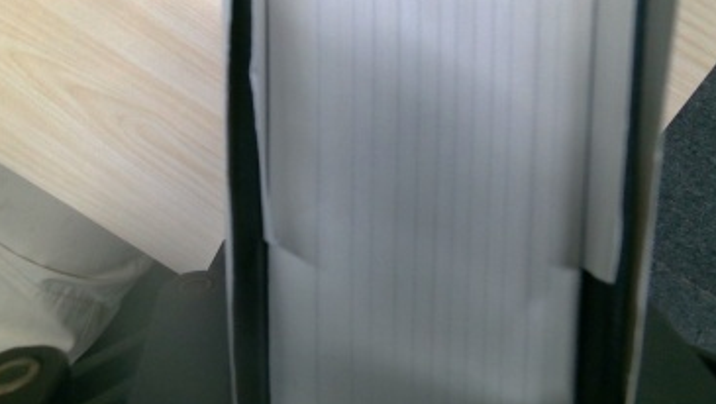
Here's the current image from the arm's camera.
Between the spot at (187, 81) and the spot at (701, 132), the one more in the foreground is the spot at (187, 81).
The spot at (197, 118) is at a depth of 0.271 metres.
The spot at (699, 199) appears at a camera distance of 1.040 metres.
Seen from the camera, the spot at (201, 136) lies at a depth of 0.274 metres.
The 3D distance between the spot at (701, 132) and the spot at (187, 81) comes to 1.162 metres.
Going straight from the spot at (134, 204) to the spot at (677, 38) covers 0.358 metres.
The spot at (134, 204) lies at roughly 0.282 metres from the camera.
